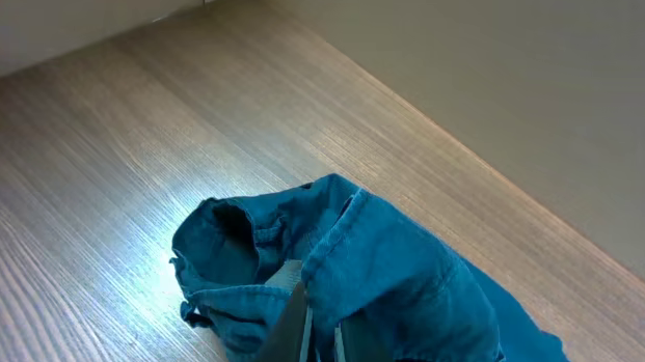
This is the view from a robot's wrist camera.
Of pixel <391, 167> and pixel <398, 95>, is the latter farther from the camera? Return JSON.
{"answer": true}
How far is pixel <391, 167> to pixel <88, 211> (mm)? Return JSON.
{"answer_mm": 370}
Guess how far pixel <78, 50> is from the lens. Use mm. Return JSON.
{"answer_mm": 477}
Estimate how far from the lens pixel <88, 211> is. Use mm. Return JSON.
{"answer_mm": 362}
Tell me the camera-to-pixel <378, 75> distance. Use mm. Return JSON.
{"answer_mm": 564}
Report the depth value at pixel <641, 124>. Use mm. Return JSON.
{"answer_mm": 356}
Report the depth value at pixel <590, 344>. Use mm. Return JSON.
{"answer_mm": 396}
